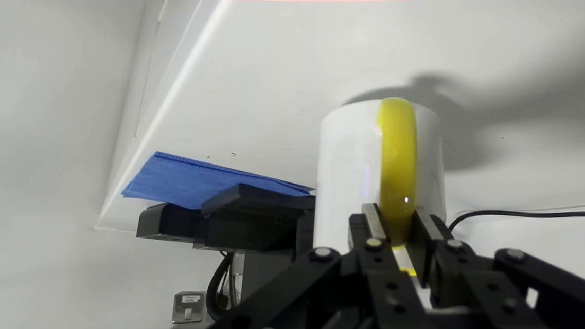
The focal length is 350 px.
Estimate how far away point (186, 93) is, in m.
0.24
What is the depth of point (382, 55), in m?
0.20
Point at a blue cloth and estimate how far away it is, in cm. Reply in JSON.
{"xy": [177, 180], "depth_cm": 45.4}
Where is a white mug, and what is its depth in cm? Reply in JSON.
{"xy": [351, 167], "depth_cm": 18.8}
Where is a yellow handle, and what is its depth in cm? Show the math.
Position in the image: (396, 119)
Opposite edges: (396, 97), (399, 245)
Span in pixels = sqrt((399 - 396)**2 + (245 - 97)**2) = 148 px
Real span ~ 7.3 cm
Distance = focal length * real span / span in pixels = 350 * 7.3 / 148 = 17.3 cm
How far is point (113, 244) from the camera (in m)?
0.98
